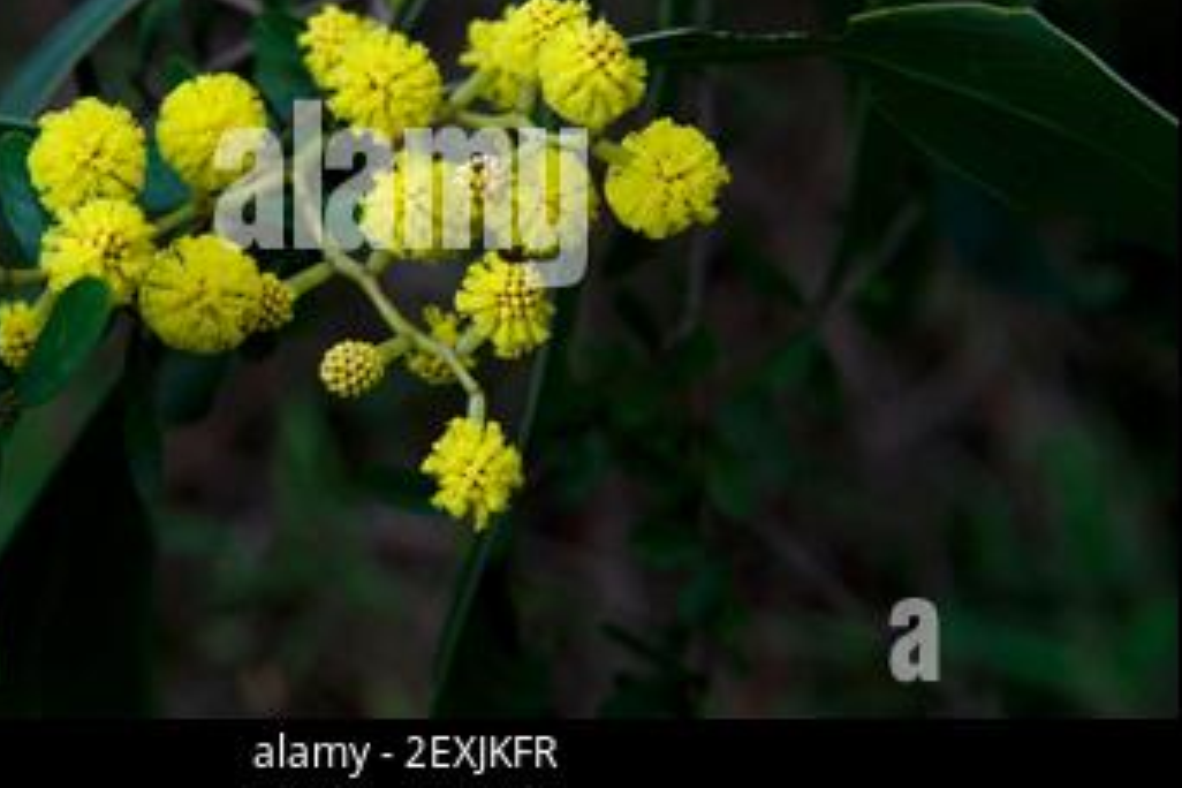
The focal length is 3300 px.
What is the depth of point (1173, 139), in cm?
25.8
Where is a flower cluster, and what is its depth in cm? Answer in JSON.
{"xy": [395, 209], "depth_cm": 23.4}
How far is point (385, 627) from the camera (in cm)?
44.2
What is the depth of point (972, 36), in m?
0.250
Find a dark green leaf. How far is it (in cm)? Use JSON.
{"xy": [119, 5], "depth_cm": 29.3}
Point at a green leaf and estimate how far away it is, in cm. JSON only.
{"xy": [492, 551], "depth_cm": 28.4}
